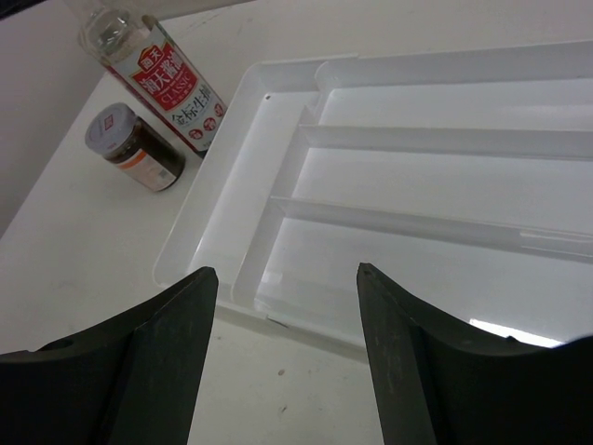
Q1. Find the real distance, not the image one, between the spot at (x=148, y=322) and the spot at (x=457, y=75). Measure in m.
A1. 0.349

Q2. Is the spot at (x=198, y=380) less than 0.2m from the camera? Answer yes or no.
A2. Yes.

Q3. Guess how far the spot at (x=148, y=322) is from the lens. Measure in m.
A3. 0.087

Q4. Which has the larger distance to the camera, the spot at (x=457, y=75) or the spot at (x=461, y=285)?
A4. spot at (x=457, y=75)

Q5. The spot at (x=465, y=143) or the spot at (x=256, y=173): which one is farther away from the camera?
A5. spot at (x=256, y=173)

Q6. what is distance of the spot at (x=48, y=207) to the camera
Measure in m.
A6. 0.548

